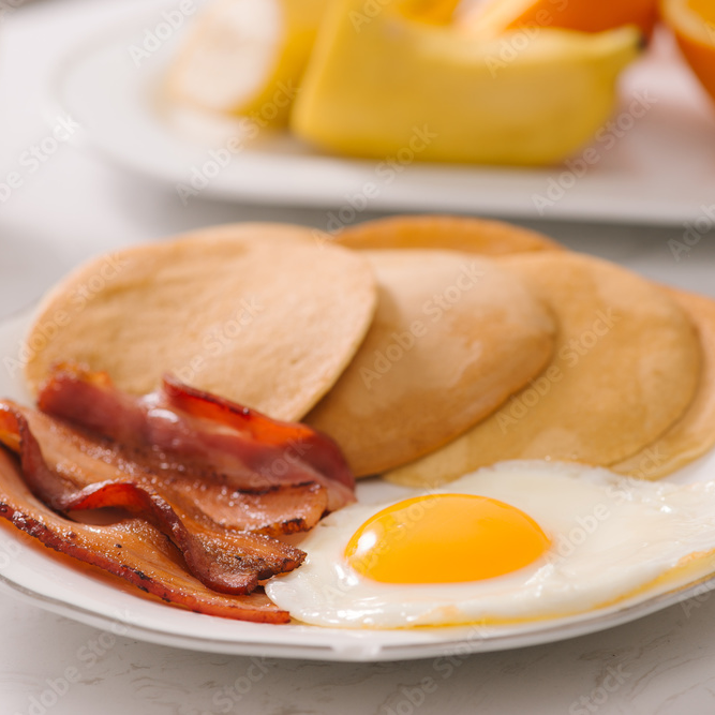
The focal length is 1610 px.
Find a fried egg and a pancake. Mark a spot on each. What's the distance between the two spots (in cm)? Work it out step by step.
Fried egg: at (523, 548), depth ≈ 33.0 cm
Pancake: at (214, 316), depth ≈ 40.6 cm
Gap across the image ≈ 8.4 cm
Depth gap = 40.6 − 33.0 = 7.6 cm
Straight-line distance = √(gap across the image² + depth gap²) = √(8.4² + 7.6²) = 11.3 cm
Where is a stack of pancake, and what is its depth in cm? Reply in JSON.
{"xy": [415, 344], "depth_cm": 38.6}
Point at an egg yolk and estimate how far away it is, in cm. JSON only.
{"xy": [444, 541], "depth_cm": 33.0}
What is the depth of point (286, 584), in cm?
33.0
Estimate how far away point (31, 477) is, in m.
0.360
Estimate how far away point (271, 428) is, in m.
0.367
